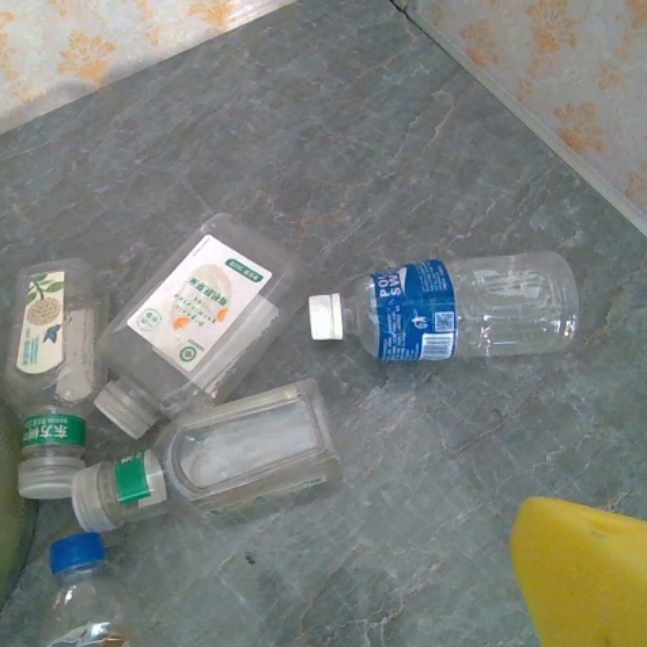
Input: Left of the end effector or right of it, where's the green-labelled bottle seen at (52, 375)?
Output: Left
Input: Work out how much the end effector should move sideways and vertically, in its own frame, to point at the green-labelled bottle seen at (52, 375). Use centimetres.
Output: 12.8 centimeters left, then 11.1 centimeters down
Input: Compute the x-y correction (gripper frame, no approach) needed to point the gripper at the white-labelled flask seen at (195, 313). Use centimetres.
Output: 3.5 centimeters left, then 7.8 centimeters down
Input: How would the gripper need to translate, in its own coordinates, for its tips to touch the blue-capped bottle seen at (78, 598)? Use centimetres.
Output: 9.7 centimeters left, then 20.1 centimeters down, then 13.2 centimeters forward
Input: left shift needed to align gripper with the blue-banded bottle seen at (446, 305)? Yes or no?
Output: No
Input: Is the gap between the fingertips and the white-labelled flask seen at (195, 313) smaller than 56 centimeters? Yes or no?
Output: Yes
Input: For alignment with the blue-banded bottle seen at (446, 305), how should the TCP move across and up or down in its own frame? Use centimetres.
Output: 12.0 centimeters right, then 5.9 centimeters down
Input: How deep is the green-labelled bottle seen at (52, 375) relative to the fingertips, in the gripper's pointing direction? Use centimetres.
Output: 22.7 centimeters
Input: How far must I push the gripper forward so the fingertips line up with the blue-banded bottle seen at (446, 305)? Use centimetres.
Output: 22.5 centimeters
